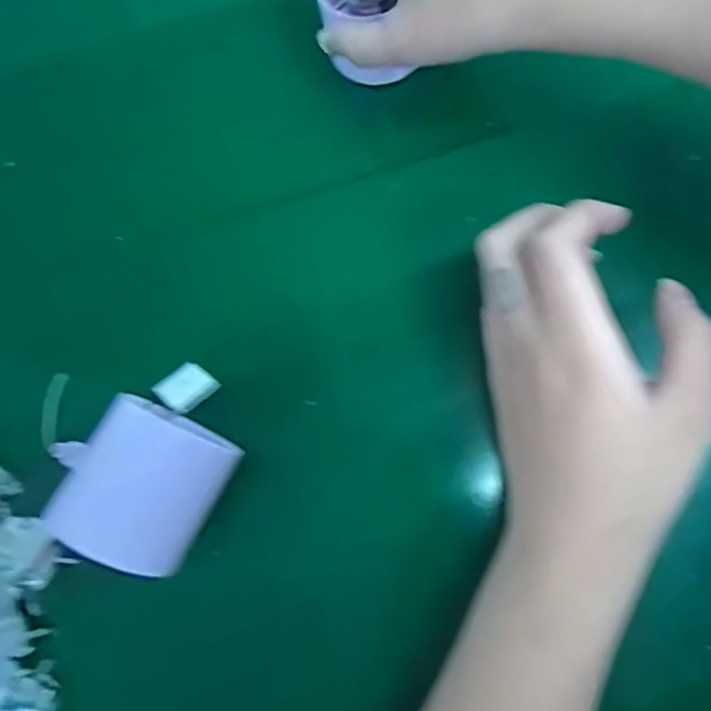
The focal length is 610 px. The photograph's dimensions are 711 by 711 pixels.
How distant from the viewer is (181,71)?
435 millimetres

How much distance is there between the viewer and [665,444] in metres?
0.211

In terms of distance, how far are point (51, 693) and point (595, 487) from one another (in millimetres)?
233

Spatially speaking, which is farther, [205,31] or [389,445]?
[205,31]

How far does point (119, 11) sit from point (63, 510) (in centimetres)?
34.7

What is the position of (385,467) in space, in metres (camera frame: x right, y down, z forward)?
(0.017, 0.057, 0.324)

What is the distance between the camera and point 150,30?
43.1 centimetres

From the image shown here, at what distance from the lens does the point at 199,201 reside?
43.1 centimetres

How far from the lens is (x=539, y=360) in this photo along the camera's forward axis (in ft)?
0.735

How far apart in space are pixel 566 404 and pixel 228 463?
14.0 centimetres

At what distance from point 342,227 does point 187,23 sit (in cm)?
23.7

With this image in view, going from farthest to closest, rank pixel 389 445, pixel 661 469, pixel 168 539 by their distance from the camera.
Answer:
pixel 389 445
pixel 168 539
pixel 661 469

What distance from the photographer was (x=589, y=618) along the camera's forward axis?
8.44 inches

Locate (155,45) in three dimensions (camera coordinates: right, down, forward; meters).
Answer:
(-0.142, -0.223, 0.432)

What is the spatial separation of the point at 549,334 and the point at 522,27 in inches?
5.09

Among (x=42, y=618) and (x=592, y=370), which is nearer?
(x=592, y=370)

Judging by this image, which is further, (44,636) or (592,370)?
(44,636)

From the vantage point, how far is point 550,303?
0.222 metres

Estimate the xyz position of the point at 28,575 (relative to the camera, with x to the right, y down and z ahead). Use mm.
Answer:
(-137, 92, 287)

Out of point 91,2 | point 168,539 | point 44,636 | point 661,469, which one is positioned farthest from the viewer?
point 91,2

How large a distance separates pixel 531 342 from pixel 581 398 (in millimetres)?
28

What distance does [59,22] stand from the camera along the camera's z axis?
1.335 feet

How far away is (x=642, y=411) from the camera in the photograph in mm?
211
